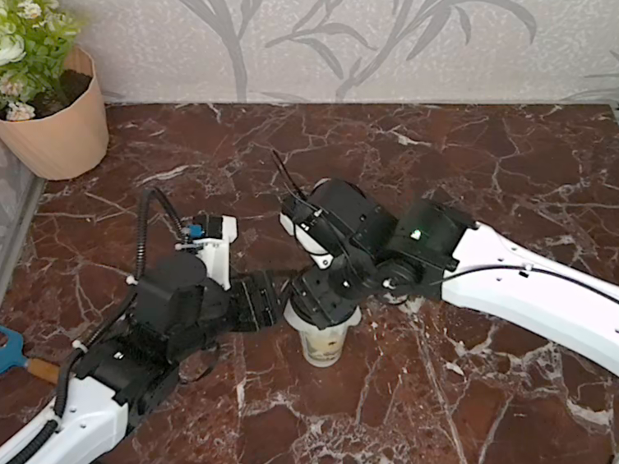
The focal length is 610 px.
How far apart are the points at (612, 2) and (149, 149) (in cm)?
89.9
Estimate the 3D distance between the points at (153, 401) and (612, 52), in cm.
104.5
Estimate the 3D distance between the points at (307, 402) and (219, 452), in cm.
13.6
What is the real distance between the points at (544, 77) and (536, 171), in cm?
22.2
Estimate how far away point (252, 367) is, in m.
0.895
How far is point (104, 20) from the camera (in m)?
1.114
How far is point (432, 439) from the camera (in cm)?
83.0
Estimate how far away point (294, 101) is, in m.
1.246
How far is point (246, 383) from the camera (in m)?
0.878
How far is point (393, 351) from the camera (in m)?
0.907
